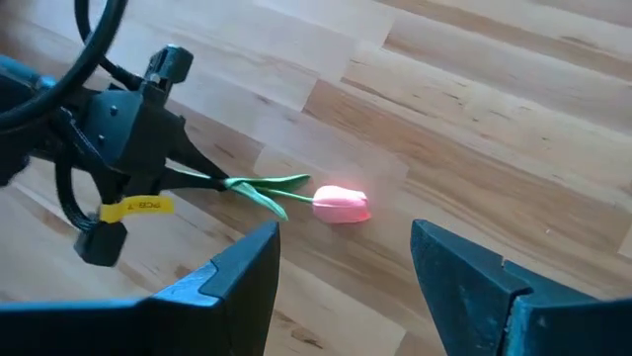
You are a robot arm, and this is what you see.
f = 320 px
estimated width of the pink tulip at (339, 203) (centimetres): 3.1
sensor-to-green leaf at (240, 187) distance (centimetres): 31.7
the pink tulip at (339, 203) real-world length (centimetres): 4.9
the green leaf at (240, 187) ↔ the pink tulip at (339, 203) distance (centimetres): 10.3
